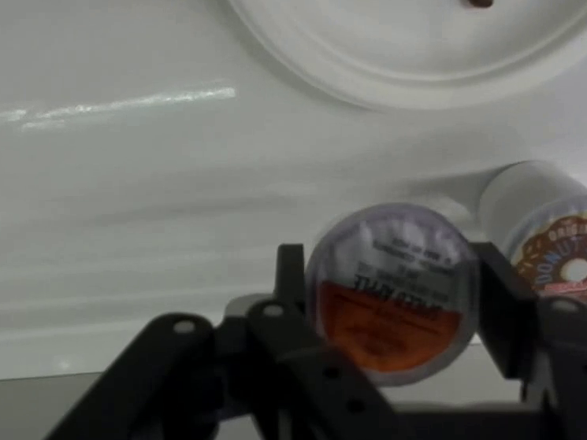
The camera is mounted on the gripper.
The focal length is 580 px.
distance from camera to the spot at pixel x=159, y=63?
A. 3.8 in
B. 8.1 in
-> B.
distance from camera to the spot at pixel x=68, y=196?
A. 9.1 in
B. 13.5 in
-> A.
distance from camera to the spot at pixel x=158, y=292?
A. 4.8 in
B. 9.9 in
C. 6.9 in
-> B.
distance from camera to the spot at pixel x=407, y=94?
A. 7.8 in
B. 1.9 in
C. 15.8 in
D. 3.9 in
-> A.
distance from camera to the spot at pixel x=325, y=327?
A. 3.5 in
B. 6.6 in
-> B.
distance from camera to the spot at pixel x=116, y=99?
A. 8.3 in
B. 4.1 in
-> A.
